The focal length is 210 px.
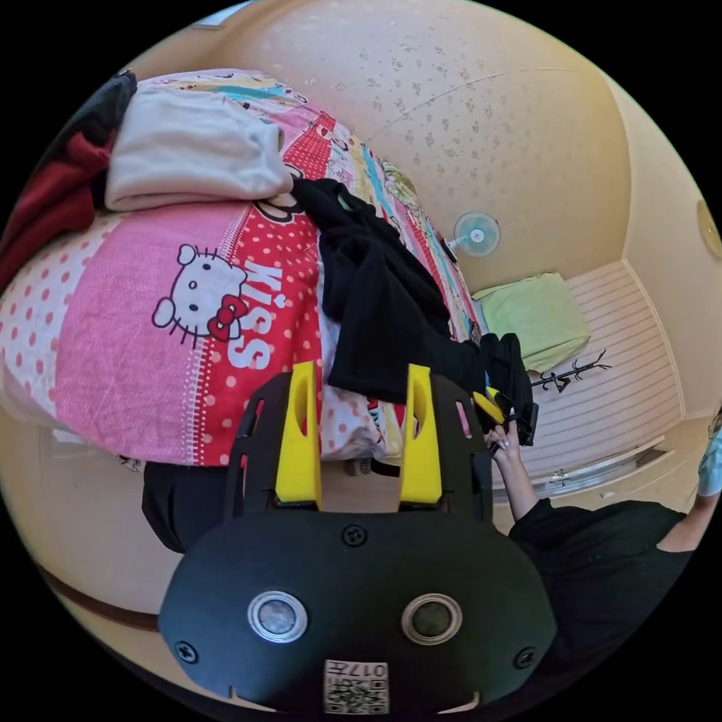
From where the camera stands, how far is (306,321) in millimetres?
235

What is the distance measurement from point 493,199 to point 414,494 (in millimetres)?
2248

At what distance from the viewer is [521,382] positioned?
2.295 ft

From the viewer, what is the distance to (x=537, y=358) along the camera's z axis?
1.966 meters

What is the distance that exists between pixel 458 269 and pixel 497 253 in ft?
2.423

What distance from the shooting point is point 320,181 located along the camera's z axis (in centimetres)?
33.4

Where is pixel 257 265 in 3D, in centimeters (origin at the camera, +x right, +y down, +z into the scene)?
(-11.3, -10.5, 20.7)

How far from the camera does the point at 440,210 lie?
5.015 ft

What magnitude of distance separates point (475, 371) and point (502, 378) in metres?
0.130

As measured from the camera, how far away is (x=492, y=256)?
6.295 ft

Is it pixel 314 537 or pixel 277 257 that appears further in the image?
pixel 277 257

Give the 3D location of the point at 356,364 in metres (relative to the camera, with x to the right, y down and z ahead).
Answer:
(-0.006, 0.004, 0.262)

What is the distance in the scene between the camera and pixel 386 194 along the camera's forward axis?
0.881m

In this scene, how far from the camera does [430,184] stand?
1319 mm

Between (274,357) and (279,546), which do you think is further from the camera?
(274,357)

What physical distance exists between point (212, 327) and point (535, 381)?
9.834ft

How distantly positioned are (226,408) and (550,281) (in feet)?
10.565

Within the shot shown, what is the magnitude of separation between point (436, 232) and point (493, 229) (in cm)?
50.3

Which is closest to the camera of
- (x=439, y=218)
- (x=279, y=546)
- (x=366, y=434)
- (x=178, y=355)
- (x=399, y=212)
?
(x=279, y=546)

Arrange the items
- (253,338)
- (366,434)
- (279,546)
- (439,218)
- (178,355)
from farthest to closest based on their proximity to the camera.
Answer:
1. (439,218)
2. (366,434)
3. (253,338)
4. (178,355)
5. (279,546)

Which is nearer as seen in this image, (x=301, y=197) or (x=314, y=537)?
(x=314, y=537)

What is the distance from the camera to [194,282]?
149 mm

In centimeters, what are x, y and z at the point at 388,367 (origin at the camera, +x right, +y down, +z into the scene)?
(4.0, 1.0, 31.3)
